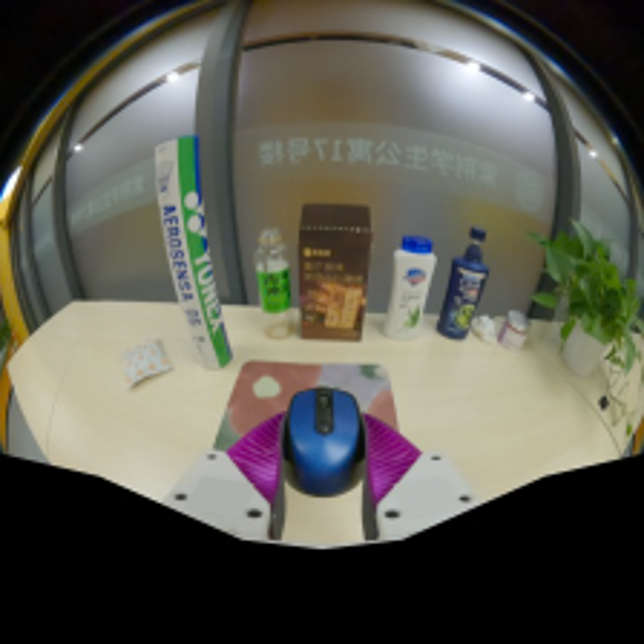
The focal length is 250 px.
<question>A point further along the ray from the dark blue bottle at (467,277) past the blue computer mouse lies on which side of the blue computer mouse, left or right?</question>
<answer>left</answer>
<question>First claim: the blue computer mouse is not nearer the camera than the dark blue bottle at (467,277). Second claim: the dark blue bottle at (467,277) is not nearer the camera than the blue computer mouse. Which is accurate, the first claim or the second claim?</question>
<answer>the second claim</answer>
<question>If a laser pointer held at the blue computer mouse put its dot on the dark blue bottle at (467,277), in which direction across the image was it shining, right or left?</question>
<answer>right</answer>
<question>Is `depth(the dark blue bottle at (467,277)) - depth(the blue computer mouse)` positive or negative?</question>
<answer>positive</answer>
<question>With a gradient filter shading the lower part of the frame, which of the dark blue bottle at (467,277) or the blue computer mouse receives heavier shading?</question>
<answer>the blue computer mouse</answer>
